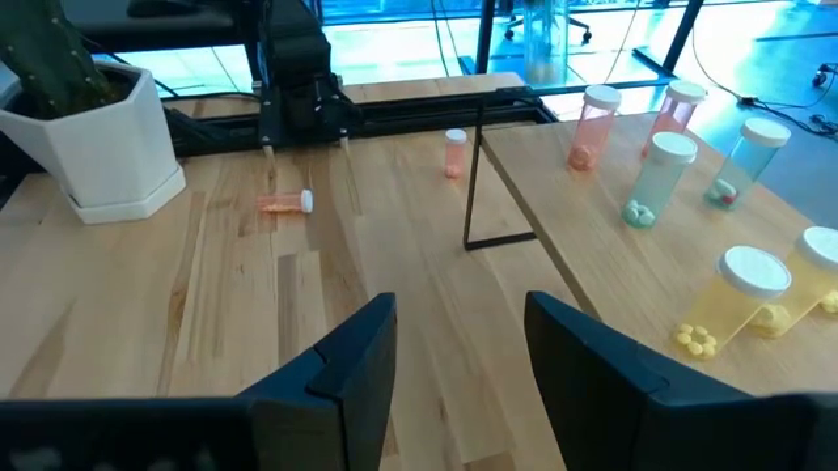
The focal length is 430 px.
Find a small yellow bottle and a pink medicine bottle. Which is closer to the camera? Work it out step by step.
Small yellow bottle: pixel (752, 280), depth ≈ 18.0 cm
Pink medicine bottle: pixel (604, 97), depth ≈ 30.5 cm
Comparison: 18.0 < 30.5
Closer to the camera: small yellow bottle
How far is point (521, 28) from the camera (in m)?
3.443
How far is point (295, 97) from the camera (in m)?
0.589
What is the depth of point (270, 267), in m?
0.449
